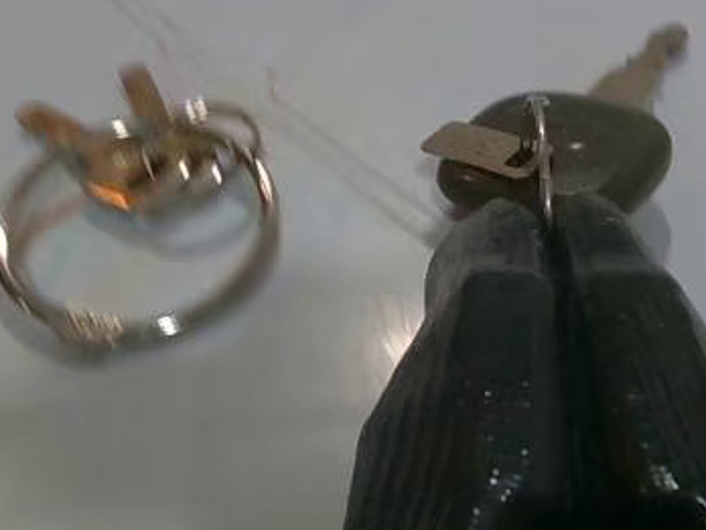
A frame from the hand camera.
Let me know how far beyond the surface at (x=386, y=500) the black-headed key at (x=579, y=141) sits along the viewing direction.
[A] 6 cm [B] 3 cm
[A]
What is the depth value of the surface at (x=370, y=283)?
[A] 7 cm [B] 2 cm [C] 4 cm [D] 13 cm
[D]
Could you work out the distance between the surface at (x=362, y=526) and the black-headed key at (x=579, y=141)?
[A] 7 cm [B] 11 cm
[A]
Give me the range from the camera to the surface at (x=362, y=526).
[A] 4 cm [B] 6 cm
[B]
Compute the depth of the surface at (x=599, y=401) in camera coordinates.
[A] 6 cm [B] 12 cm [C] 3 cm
[A]
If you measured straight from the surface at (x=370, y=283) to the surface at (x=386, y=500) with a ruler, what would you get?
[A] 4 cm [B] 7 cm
[B]
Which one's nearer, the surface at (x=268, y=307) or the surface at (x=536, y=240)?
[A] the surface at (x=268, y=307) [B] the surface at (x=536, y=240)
[B]
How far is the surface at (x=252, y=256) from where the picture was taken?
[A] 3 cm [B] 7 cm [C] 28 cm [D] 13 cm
[D]
